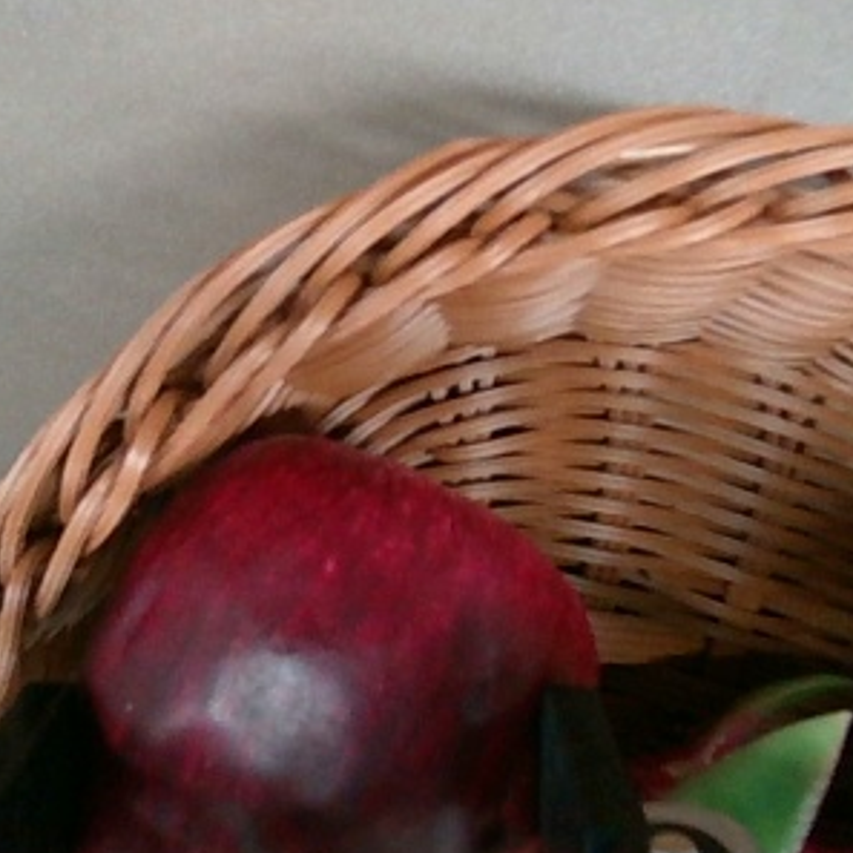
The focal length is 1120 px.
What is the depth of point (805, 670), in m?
0.219
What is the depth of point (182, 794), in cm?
12.6
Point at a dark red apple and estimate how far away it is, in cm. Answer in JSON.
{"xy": [311, 673], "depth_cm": 12.6}
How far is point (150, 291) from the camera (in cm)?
20.6
